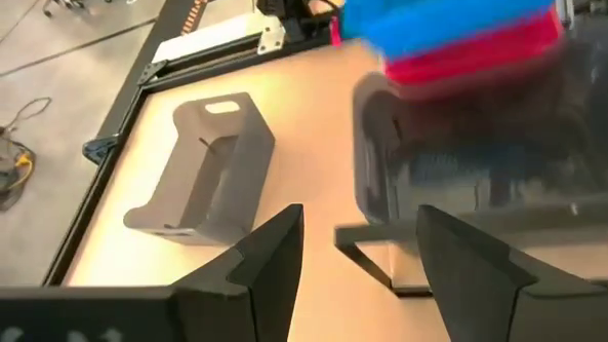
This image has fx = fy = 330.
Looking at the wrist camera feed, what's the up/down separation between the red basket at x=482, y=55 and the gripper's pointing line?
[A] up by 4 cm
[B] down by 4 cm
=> [A] up by 4 cm
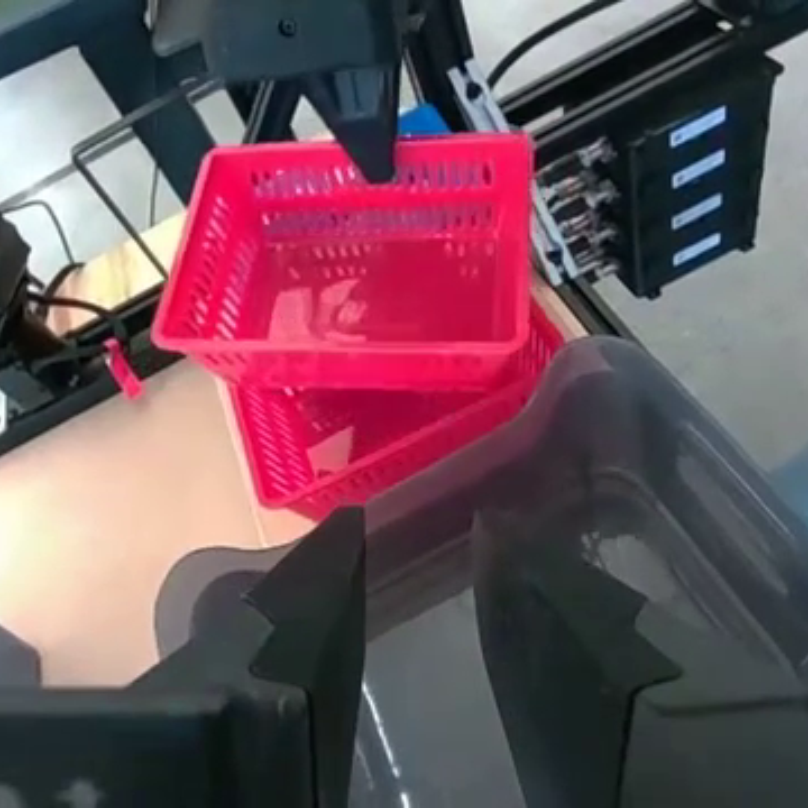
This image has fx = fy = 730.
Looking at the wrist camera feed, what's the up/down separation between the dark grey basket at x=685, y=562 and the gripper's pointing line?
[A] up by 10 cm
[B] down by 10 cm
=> [B] down by 10 cm
